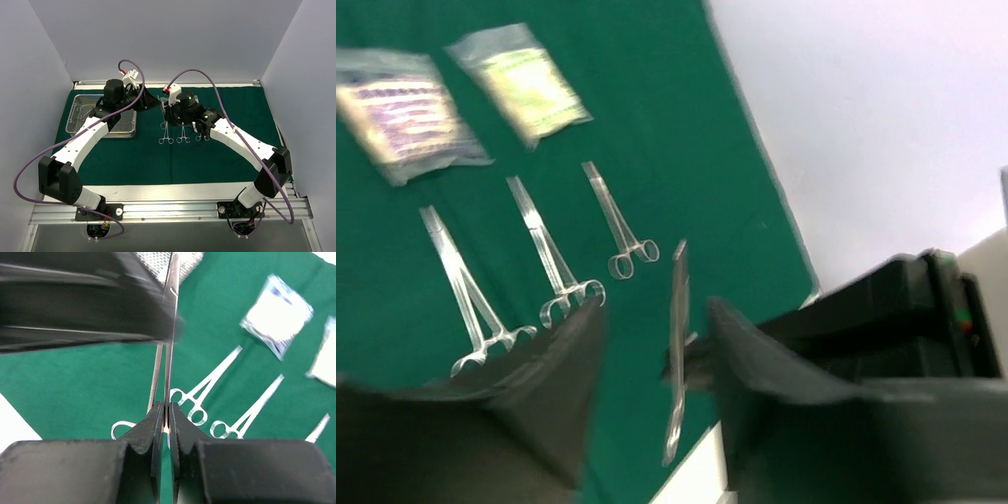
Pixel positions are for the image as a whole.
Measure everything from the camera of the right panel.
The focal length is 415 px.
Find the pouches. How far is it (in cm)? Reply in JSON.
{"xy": [405, 110], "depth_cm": 32.2}
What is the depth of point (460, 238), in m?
0.362
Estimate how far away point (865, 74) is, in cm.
64.8
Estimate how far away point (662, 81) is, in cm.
58.7
